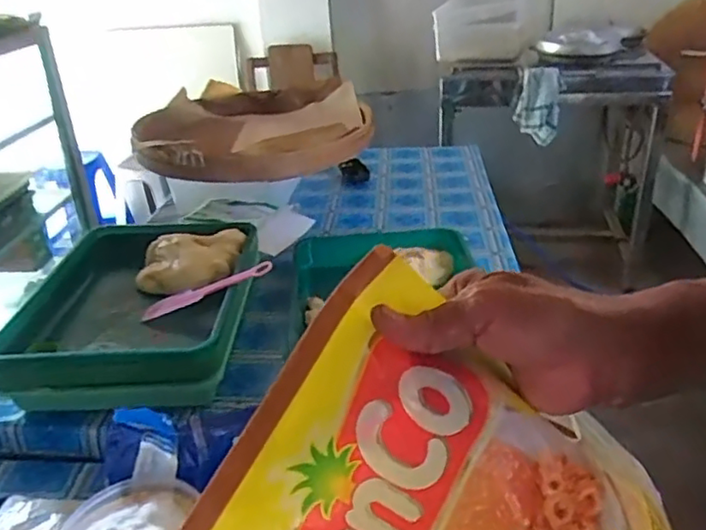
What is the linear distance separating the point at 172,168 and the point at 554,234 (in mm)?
1701

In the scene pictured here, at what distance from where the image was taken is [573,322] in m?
0.293

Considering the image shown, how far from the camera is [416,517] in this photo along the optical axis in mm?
306

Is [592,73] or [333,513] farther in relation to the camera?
[592,73]

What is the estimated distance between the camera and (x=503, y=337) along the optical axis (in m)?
0.300

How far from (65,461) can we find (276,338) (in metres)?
0.292

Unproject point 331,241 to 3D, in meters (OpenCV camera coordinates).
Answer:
(-0.035, -0.038, 1.009)

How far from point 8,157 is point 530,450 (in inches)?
65.98

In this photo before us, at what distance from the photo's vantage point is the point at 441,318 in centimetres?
31.2

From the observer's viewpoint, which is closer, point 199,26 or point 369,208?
point 369,208

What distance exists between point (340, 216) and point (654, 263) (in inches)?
52.33

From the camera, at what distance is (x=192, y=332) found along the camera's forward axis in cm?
78.8

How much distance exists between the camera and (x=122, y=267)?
0.946 m

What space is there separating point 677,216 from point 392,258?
6.513ft

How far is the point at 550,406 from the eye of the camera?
30.9 cm

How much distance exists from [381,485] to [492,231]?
82.3 centimetres

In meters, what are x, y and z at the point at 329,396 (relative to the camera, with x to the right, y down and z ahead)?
(-0.012, 0.065, 0.311)

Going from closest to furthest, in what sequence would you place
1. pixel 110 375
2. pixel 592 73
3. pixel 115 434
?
pixel 115 434 < pixel 110 375 < pixel 592 73

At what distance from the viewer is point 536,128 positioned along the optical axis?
5.878 feet

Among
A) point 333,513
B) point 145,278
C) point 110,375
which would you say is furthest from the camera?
point 145,278

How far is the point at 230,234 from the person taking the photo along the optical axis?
928 mm

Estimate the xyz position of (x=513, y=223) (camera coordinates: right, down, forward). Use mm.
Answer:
(622, -160, 2407)

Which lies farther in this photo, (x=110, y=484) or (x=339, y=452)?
(x=110, y=484)
